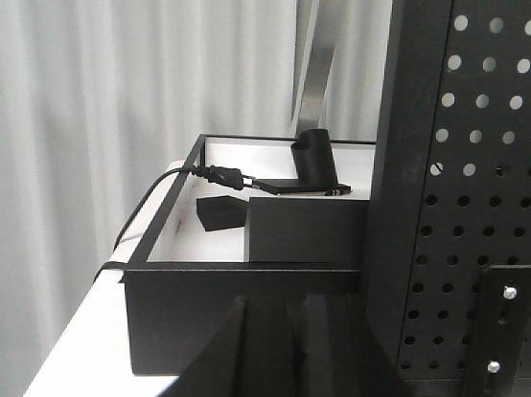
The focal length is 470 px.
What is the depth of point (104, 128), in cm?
89.8
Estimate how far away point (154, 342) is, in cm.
28.0
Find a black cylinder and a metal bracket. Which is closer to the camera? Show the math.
Black cylinder: at (311, 150), depth ≈ 60.0 cm
Metal bracket: at (508, 286), depth ≈ 24.2 cm
Compare the depths: 24.2 < 60.0
Answer: metal bracket
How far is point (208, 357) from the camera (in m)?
0.082
